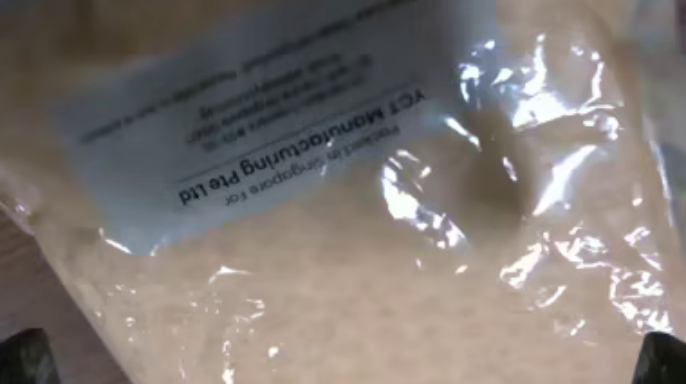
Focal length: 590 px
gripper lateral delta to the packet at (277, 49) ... 1.2 centimeters left
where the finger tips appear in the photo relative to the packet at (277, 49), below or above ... below
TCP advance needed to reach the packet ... 2.4 centimeters
